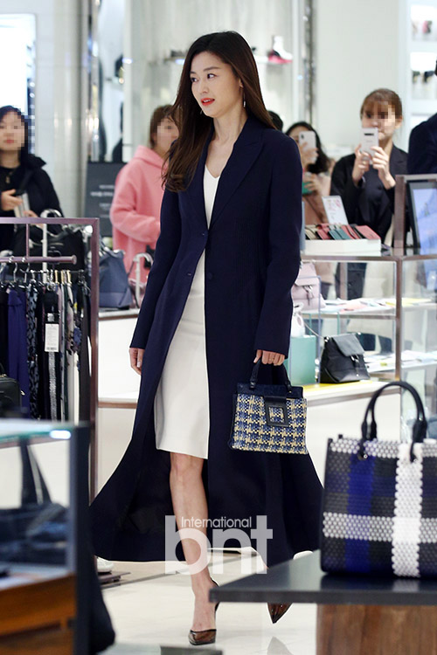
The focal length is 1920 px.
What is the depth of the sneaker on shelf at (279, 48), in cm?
1695.0
